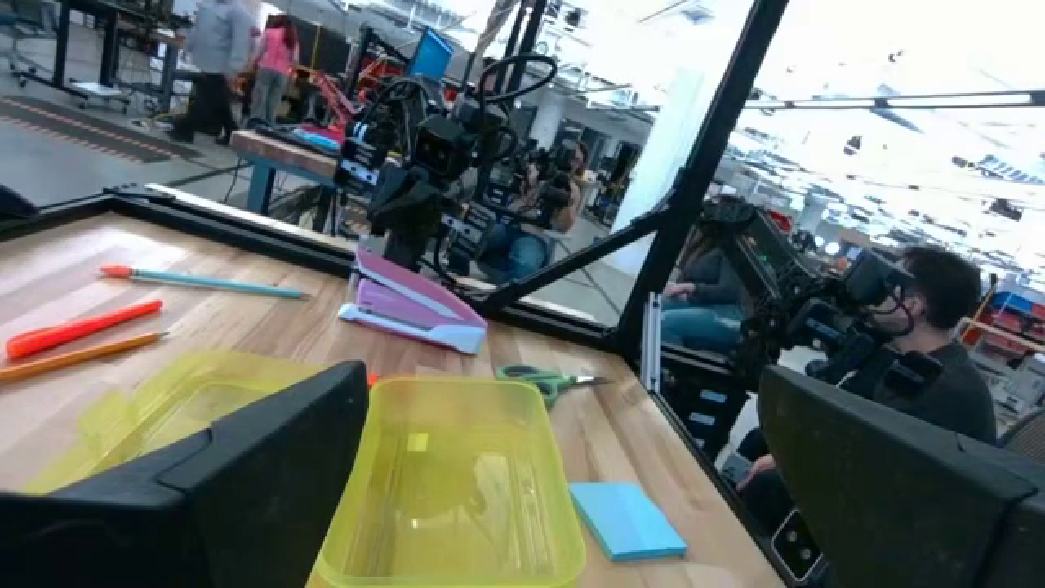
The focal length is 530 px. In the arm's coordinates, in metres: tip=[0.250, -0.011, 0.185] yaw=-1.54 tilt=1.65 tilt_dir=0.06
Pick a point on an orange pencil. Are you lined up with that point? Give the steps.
Orange pencil: at (67, 358)
Going straight down, the gripper lands: below the image
Error right in the image ≈ -0.290 m
Error up in the image ≈ 0.248 m
Image right, in the arm's axes = (cos(yaw), sin(yaw)) = (cos(-1.54), sin(-1.54)) = (0.031, -1.000)
Image up, in the arm's axes = (-sin(yaw), cos(yaw)) = (1.000, 0.031)
Move = error right × image right + error up × image up = -0.290 × (0.031, -1.000) + 0.248 × (1.000, 0.031) = (0.239, 0.298) m
New position = tip + move = (0.250, -0.011) + (0.239, 0.298) = (0.489, 0.287) m
Length of the move = √(0.239² + 0.298²) = 0.382 m
Lined up (within 0.02 m)? 0.382 ≥ 0.02, so no
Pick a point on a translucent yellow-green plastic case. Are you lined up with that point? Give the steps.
Translucent yellow-green plastic case: at (409, 474)
Going straight down, the gripper lands: below the image
Error right in the image ≈ -0.033 m
Error up in the image ≈ 0.245 m
Image right, in the arm's axes = (cos(yaw), sin(yaw)) = (cos(-1.54), sin(-1.54)) = (0.031, -1.000)
Image up, in the arm's axes = (-sin(yaw), cos(yaw)) = (1.000, 0.031)
Move = error right × image right + error up × image up = -0.033 × (0.031, -1.000) + 0.245 × (1.000, 0.031) = (0.244, 0.041) m
New position = tip + move = (0.250, -0.011) + (0.244, 0.041) = (0.494, 0.030) m
Length of the move = √(0.244² + 0.041²) = 0.247 m
Lined up (within 0.02 m)? 0.247 ≥ 0.02, so no
